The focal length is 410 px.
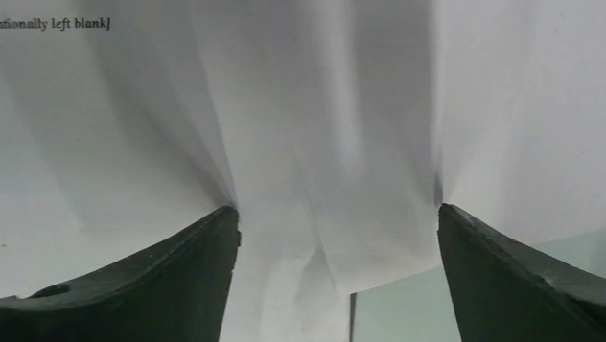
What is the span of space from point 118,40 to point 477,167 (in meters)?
0.127

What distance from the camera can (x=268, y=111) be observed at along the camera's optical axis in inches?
5.37

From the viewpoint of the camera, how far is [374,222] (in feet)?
0.522

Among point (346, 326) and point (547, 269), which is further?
point (346, 326)

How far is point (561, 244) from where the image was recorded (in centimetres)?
16.7

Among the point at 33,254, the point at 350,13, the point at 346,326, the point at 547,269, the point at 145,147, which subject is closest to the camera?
the point at 547,269

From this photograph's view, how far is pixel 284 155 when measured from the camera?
0.474 feet

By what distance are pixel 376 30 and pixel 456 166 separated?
59mm

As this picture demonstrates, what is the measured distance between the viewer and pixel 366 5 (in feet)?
0.394

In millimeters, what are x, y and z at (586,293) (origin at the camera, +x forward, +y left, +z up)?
(67, -49, -21)

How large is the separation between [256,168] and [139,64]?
4.9 centimetres

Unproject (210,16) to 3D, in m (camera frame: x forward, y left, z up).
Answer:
(0.122, 0.027, 0.045)

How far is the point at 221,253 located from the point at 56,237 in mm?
73

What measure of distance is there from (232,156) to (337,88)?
1.69 inches

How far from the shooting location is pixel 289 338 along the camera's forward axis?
19.0cm

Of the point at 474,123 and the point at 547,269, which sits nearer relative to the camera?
the point at 547,269

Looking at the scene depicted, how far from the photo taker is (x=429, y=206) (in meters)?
0.156

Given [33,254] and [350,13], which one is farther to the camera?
[33,254]

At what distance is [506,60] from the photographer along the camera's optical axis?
0.128m

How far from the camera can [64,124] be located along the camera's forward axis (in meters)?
0.138

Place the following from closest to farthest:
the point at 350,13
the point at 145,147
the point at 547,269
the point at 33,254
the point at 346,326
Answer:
the point at 547,269 → the point at 350,13 → the point at 145,147 → the point at 33,254 → the point at 346,326

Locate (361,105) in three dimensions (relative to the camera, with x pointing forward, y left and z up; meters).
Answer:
(0.136, -0.019, 0.022)

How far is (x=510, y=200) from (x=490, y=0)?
0.252 feet
